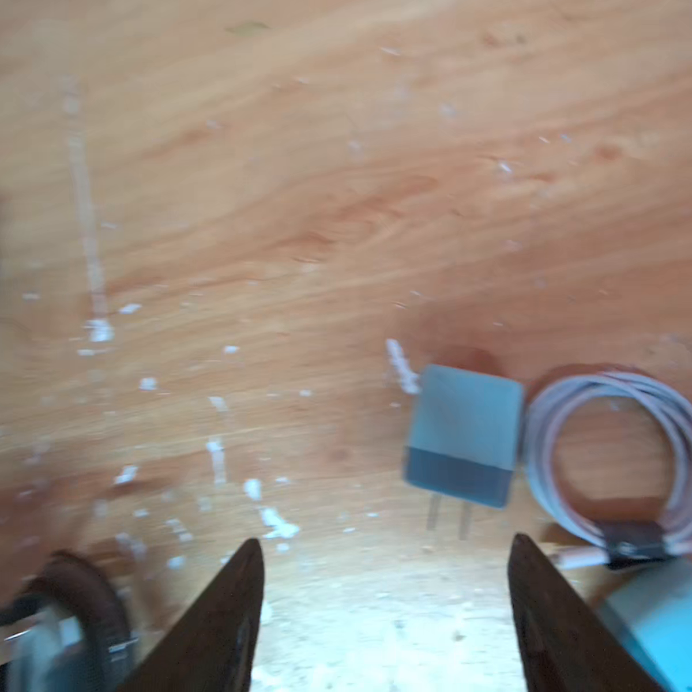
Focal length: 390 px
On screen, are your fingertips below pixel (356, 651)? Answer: No.
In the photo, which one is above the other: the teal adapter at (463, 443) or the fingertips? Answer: The teal adapter at (463, 443) appears above the fingertips in the photo.
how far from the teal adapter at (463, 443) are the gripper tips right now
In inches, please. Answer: I estimate 2.4 in.
